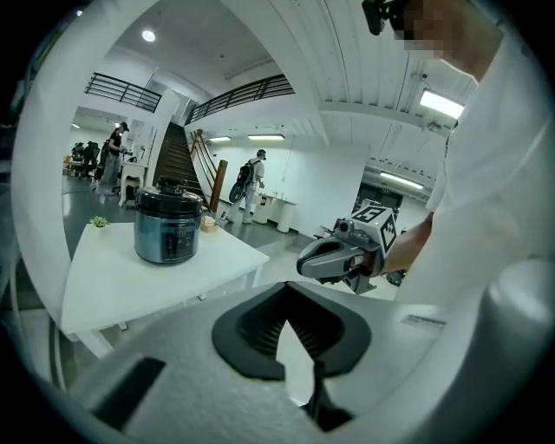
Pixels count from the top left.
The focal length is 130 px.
nearer of the cooker at pixel (x=167, y=226) and point (x=192, y=243): The cooker at pixel (x=167, y=226).
nearer of point (x=225, y=271) and point (x=303, y=163): Point (x=225, y=271).
nearer of point (x=275, y=143) and point (x=287, y=129): Point (x=287, y=129).
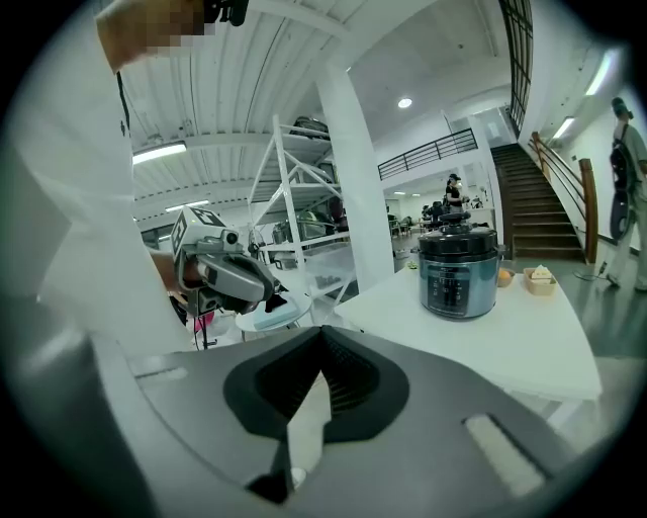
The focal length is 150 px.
nearer of the cooker at pixel (x=459, y=270) and point (x=268, y=280): Point (x=268, y=280).
nearer of point (x=326, y=226) and point (x=363, y=213): Point (x=363, y=213).
nearer of point (x=234, y=217) and point (x=315, y=240): Point (x=315, y=240).
